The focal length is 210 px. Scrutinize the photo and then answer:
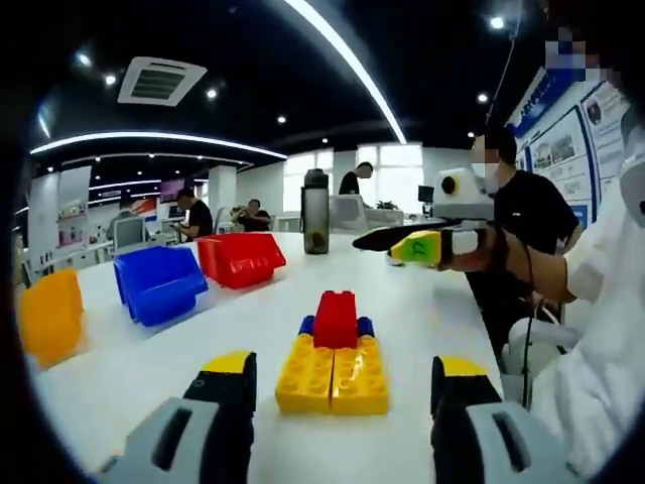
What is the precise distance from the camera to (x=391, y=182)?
4.62 meters

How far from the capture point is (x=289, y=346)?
0.602ft

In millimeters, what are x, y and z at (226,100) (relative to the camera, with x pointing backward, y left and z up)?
(-2276, 1725, 2507)

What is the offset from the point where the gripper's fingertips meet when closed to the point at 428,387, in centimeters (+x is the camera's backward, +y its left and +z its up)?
(-0.1, -7.0, -4.3)

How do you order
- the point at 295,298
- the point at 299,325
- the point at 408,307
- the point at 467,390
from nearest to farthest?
the point at 467,390
the point at 299,325
the point at 408,307
the point at 295,298

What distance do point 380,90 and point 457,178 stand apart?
3001 millimetres

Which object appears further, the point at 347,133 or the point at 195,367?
the point at 347,133

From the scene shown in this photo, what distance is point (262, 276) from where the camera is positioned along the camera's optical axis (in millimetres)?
351

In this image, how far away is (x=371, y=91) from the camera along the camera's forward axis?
2.16m

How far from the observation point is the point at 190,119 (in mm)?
2448

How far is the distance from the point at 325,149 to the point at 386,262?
5536 millimetres

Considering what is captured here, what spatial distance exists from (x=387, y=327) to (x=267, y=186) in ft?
20.95

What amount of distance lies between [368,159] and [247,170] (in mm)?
3884

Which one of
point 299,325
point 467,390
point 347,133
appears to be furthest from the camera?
point 347,133

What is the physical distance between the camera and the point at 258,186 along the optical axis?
590.3 centimetres

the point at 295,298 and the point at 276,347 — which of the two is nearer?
the point at 276,347

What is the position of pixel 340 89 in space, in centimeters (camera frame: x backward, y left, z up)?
(-246.7, -5.4, 261.3)

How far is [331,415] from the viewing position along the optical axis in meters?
0.11

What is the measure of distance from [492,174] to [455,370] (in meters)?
0.23

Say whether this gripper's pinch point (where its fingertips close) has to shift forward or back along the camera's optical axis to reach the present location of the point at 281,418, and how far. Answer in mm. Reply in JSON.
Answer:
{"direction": "back", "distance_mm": 22}

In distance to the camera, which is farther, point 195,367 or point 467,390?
point 195,367

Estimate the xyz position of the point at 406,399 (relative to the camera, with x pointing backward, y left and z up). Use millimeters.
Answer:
(-117, -48, -95)

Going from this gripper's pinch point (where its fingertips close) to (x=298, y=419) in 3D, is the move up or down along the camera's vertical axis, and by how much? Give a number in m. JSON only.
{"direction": "down", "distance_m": 0.048}

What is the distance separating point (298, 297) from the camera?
0.30 m

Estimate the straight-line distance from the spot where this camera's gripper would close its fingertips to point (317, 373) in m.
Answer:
0.02

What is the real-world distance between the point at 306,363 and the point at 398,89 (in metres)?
3.52

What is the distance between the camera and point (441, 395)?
7.1 centimetres
